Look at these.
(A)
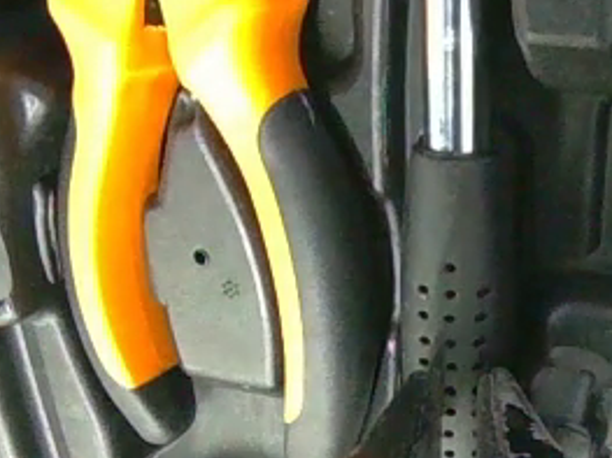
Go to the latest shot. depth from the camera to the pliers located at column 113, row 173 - 16.0 centimeters.
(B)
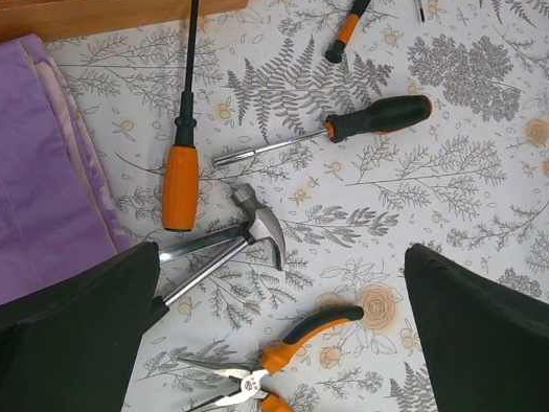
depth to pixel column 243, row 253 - 33.3 centimeters.
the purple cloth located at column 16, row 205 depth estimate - 28.2 centimeters.
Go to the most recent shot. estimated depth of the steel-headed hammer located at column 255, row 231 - 32.0 centimeters.
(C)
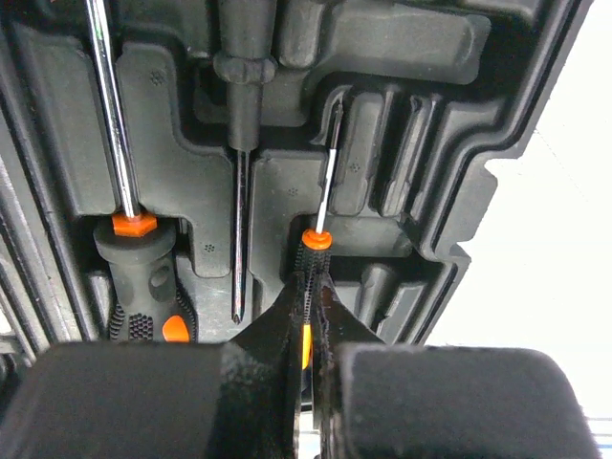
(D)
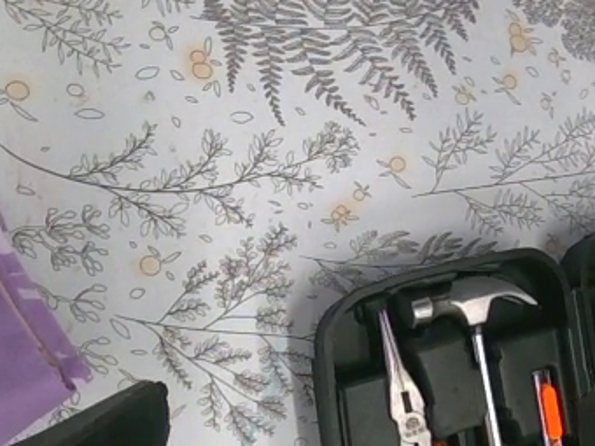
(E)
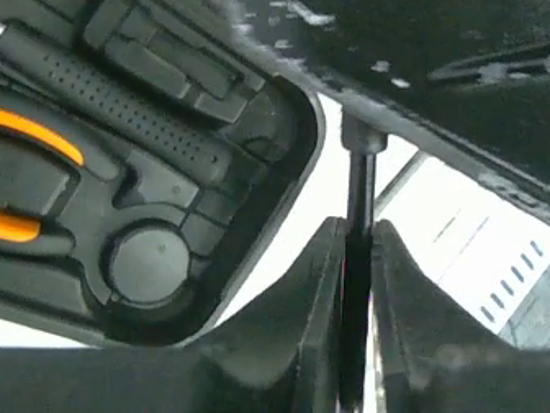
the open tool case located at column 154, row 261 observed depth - 29.8 centimeters.
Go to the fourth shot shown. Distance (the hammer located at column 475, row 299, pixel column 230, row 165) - 13.6 centimeters.
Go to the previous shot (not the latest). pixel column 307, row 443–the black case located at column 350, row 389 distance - 4.3 centimeters.
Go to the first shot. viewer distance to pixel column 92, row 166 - 15.9 centimeters.
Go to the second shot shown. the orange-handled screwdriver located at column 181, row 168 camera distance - 30.0 centimeters.
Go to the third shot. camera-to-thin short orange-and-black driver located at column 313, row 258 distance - 12.4 centimeters.
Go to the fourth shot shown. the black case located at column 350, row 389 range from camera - 30.6 centimeters.
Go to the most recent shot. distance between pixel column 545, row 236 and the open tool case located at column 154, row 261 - 26.3 centimeters.
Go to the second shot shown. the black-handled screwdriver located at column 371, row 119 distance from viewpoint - 34.1 centimeters.
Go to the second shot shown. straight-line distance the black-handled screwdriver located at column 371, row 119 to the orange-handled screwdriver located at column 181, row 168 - 16.2 centimeters.
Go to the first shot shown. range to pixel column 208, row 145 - 15.4 centimeters.
